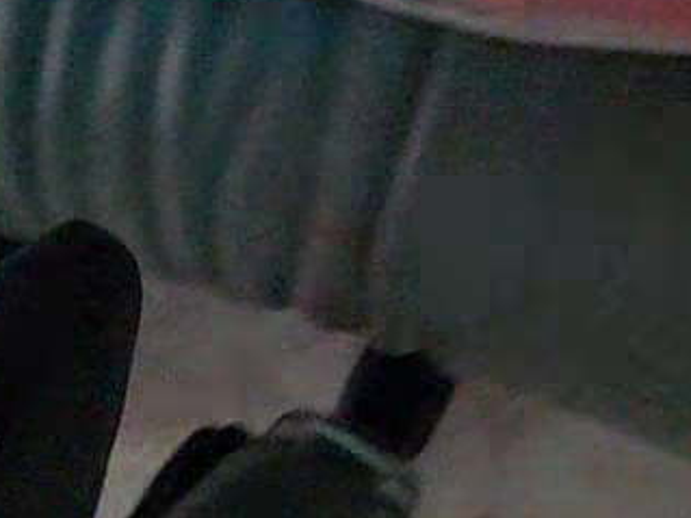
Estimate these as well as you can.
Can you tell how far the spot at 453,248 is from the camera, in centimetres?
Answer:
That's 17.3 cm.
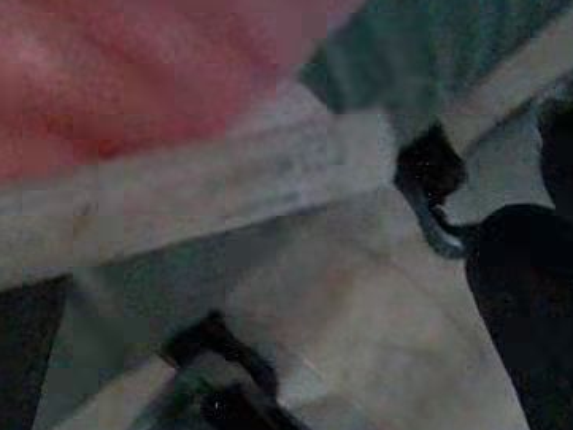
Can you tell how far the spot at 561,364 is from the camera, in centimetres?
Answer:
That's 8.0 cm.
